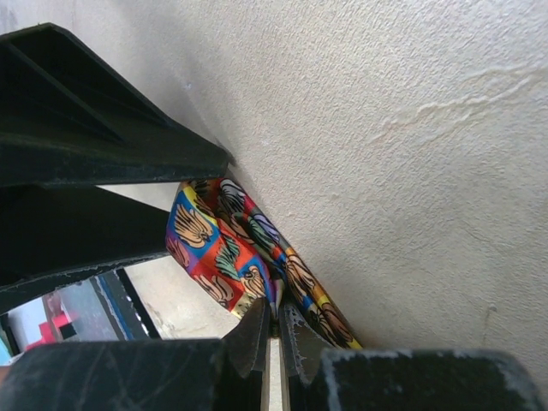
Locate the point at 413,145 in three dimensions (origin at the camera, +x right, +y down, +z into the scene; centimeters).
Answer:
(3.4, -1.5, 9.1)

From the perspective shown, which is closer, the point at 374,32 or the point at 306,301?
the point at 374,32

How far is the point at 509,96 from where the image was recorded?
71 millimetres

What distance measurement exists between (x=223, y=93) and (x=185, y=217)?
51mm

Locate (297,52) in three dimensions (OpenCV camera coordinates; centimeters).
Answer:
(0.7, -4.5, 11.0)

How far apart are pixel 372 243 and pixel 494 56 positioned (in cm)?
5.8

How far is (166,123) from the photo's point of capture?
0.144 m

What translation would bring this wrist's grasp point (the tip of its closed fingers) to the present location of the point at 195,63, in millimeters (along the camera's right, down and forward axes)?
(-33, -96, 8)

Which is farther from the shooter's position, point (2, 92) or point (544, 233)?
point (2, 92)

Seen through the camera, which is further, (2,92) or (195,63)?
(195,63)

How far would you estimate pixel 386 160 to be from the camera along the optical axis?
3.85 inches

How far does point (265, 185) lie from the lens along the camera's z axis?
14.3 cm

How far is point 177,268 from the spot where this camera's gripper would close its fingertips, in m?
0.116

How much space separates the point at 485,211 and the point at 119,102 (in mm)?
128

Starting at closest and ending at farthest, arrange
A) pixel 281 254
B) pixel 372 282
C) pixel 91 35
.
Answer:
pixel 372 282
pixel 281 254
pixel 91 35

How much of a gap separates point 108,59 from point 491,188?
0.729ft

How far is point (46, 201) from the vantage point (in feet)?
0.525

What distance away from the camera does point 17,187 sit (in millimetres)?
157

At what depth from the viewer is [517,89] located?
0.070 meters

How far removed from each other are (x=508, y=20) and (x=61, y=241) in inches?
6.27

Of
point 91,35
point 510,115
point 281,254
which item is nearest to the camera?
point 510,115

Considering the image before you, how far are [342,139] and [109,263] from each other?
10.5cm

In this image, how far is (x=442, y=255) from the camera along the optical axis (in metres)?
0.094

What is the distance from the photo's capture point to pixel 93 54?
0.447ft

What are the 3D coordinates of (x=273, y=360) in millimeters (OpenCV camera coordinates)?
(0, 76, 181)

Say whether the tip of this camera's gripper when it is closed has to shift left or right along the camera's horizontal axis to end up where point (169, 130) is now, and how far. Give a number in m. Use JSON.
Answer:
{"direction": "left", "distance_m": 0.041}

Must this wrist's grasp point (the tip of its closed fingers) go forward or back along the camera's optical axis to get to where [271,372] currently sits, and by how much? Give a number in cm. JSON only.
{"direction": "forward", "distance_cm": 3.9}
